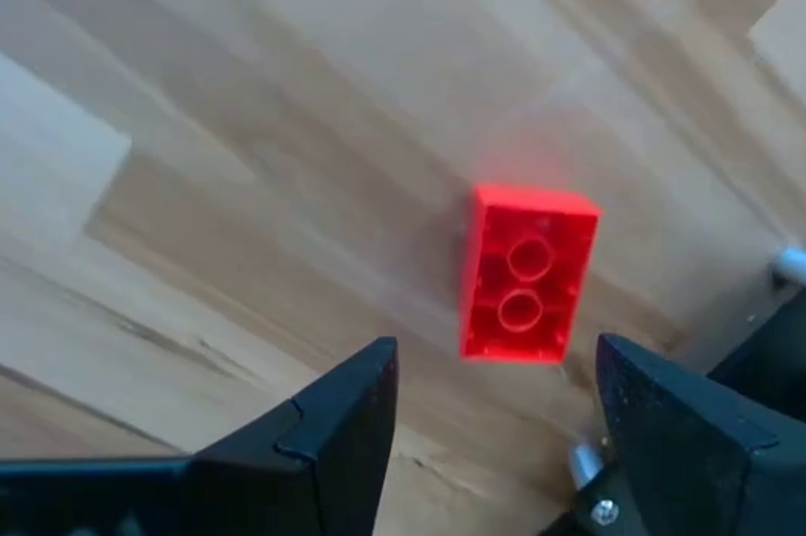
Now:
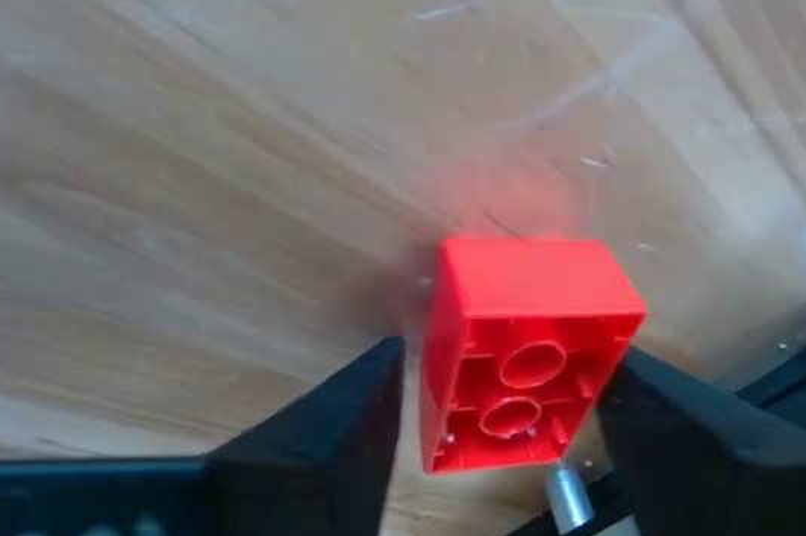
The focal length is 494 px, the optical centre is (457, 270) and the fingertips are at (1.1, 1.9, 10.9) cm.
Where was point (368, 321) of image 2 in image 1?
[424, 260]
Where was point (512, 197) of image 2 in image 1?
[519, 163]
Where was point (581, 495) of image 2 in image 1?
[596, 458]
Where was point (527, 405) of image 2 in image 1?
[531, 300]
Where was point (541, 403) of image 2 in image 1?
[541, 302]
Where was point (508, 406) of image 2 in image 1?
[517, 299]
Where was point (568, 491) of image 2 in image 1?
[585, 461]
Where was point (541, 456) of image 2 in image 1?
[547, 356]
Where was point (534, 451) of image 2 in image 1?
[541, 351]
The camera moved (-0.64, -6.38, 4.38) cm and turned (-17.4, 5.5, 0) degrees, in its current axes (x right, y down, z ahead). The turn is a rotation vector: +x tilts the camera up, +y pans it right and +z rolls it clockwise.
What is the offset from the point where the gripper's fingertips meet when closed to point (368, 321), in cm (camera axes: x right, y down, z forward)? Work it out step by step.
Match in image 1: (424, 260)
Lens distortion: small
With the camera's turn undone = (424, 260) rotated by (17.4, -5.5, 0) degrees = (372, 103)
Shift in y = 103 - 321 = -218 px
Pixels from centre = 103 - 270 = -167 px
Depth = (focal length * move down - pixels from centre * move ahead) / shift = (494 * (-6.38) - (-167) * 4.38) / (-218) = (-3151.72 - (-731.46)) / (-218) = -2420.26 / (-218) = 11.1 cm
Right of the camera = (x - centre x) * depth / focal length = (368 - 457) * 11.1 / 494 = -2.0 cm
Down from the camera = (y - centre y) * depth / focal length = (321 - 270) * 11.1 / 494 = 1.1 cm
From the fingertips = (right, down, depth) - fingertips = (-2.0, 1.1, 11.1) - (1.1, 1.9, 10.9) = (-3.1, -0.8, 0.2) cm
Would the fingertips close on that exact spot? maybe
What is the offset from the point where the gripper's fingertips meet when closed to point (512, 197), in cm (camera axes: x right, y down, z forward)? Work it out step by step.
Match in image 1: (519, 163)
Lens distortion: small
With the camera's turn undone = (519, 163) rotated by (17.4, -5.5, 0) degrees = (476, -9)
Shift in y = -9 - 197 = -206 px
Pixels from centre = -9 - 270 = -279 px
Depth = (focal length * move down - pixels from centre * move ahead) / shift = (494 * (-6.38) - (-279) * 4.38) / (-206) = (-3151.72 - (-1222.02)) / (-206) = -1929.7 / (-206) = 9.4 cm
Right of the camera = (x - centre x) * depth / focal length = (512 - 457) * 9.4 / 494 = 1.0 cm
Down from the camera = (y - centre y) * depth / focal length = (197 - 270) * 9.4 / 494 = -1.4 cm
From the fingertips = (right, down, depth) - fingertips = (1.0, -1.4, 9.4) - (1.1, 1.9, 10.9) = (-0.1, -3.3, -1.5) cm
Would the fingertips close on that exact spot? no
